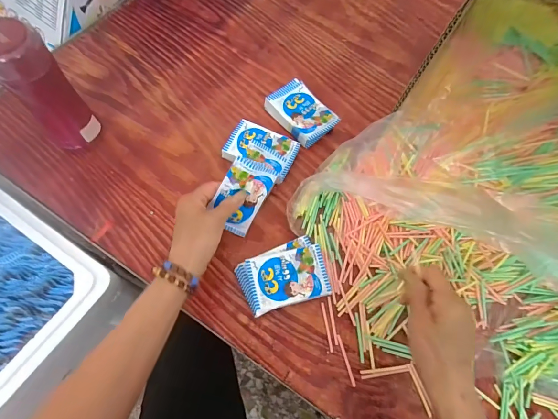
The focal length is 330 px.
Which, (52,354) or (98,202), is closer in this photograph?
(52,354)

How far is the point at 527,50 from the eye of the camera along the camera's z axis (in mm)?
465

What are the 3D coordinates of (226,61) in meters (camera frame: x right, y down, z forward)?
(-0.097, -0.274, 0.608)

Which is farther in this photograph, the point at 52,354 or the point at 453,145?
the point at 453,145

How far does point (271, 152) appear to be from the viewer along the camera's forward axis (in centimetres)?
49.3

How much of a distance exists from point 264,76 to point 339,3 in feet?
0.861

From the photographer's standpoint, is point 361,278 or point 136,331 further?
point 361,278

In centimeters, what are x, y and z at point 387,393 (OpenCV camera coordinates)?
(13.5, 22.9, 40.3)

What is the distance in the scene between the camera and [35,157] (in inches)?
20.18

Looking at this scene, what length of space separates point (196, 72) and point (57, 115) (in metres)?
0.242

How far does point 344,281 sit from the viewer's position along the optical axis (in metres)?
0.453

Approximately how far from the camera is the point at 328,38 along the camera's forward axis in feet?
2.095

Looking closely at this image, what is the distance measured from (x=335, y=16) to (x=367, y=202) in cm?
43.9

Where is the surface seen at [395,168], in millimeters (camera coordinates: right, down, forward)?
(167, -59, 467)

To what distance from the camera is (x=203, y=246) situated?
1.204 feet

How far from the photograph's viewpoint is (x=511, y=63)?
467mm

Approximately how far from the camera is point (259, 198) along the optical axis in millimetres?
434

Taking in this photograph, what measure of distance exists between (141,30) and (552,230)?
73.2 centimetres

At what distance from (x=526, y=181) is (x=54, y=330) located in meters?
0.644

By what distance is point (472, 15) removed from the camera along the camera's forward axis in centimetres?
45.5

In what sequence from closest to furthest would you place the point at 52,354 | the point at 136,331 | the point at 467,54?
the point at 136,331 → the point at 52,354 → the point at 467,54

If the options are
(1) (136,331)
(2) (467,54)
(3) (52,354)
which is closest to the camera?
(1) (136,331)

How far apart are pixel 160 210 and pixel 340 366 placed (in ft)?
1.087
